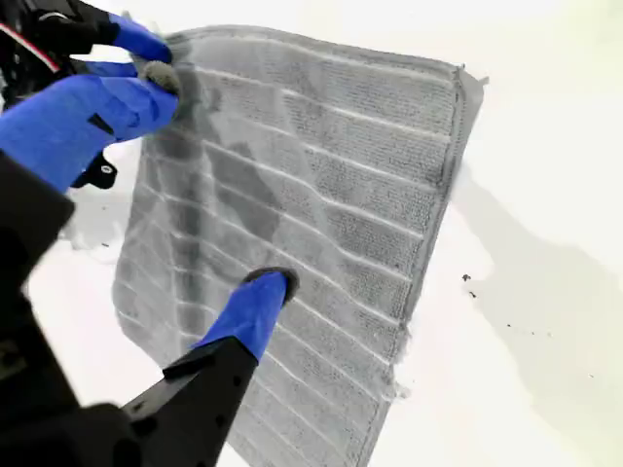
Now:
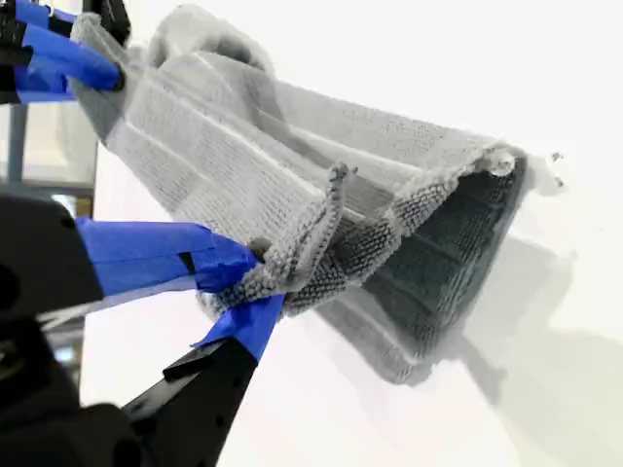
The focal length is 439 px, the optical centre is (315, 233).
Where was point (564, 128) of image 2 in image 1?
[463, 255]
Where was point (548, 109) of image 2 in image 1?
[448, 242]
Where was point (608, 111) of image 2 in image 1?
[489, 242]
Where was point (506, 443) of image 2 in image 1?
out of view
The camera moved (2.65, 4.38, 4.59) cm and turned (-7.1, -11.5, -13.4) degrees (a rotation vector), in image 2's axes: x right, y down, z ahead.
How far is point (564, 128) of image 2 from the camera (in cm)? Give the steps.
Same point in image 1: (463, 255)
Lens distortion: small
Without the rotation = (463, 255) rotated by (7.1, 11.5, 13.4) degrees = (564, 248)
Shift in y = 248 − 128 = 120 px
Pixels from centre = 248 − 233 = 15 px
Depth = (focal length × move down − pixels from centre × move ahead) ÷ shift = (439 × 4.38 − 15 × 4.59) ÷ 120 = (1922.82 − 68.85) ÷ 120 = 1853.97 ÷ 120 = 15.4 cm
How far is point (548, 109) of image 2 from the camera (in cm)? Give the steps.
Same point in image 1: (448, 242)
Lens distortion: small
Without the rotation = (448, 242) rotated by (7.1, 11.5, 13.4) degrees = (551, 230)
Shift in y = 230 − 109 = 121 px
Pixels from centre = 230 − 233 = -3 px
Depth = (focal length × move down − pixels from centre × move ahead) ÷ shift = (439 × 4.38 − (-3) × 4.59) ÷ 121 = (1922.82 − (-13.77)) ÷ 121 = 1936.59 ÷ 121 = 16.0 cm
